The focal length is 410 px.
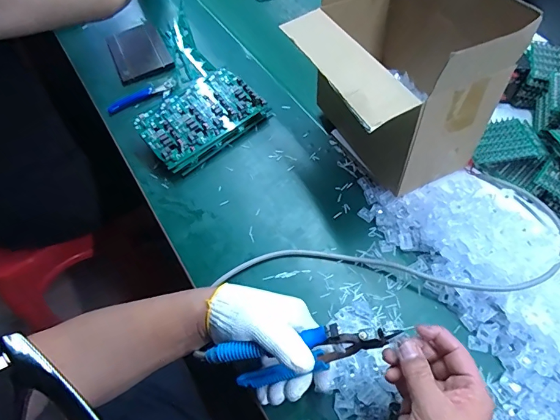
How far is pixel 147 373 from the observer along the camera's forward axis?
446mm

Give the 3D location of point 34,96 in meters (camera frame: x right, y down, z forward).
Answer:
(-0.418, -0.194, 0.695)

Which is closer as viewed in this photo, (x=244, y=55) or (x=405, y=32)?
(x=405, y=32)

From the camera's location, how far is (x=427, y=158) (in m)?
0.52

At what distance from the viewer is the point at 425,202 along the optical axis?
1.810 ft

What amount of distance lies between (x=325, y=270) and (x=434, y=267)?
0.447ft

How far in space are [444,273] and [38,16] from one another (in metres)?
0.71

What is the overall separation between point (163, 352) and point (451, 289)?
1.122ft

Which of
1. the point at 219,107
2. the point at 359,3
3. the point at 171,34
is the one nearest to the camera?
the point at 359,3

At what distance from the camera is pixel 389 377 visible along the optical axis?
0.39 meters

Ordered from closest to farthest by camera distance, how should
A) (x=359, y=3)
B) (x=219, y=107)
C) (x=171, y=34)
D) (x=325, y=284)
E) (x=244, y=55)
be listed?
(x=325, y=284) → (x=359, y=3) → (x=219, y=107) → (x=244, y=55) → (x=171, y=34)

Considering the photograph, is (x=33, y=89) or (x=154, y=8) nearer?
(x=33, y=89)

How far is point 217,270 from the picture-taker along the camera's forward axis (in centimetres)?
53.7

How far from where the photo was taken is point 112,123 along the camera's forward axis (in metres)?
0.68

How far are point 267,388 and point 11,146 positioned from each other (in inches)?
25.57

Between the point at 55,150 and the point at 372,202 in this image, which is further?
the point at 55,150

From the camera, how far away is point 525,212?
0.54 m

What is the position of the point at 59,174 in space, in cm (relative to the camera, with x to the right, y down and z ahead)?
(-43.7, -7.0, 81.0)

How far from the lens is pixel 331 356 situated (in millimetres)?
422

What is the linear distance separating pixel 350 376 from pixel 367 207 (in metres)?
0.23

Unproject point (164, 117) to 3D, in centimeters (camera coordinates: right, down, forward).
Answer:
(-17.6, -14.1, 62.3)

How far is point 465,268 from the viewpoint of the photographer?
49.3cm

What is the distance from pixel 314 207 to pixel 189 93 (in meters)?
0.28
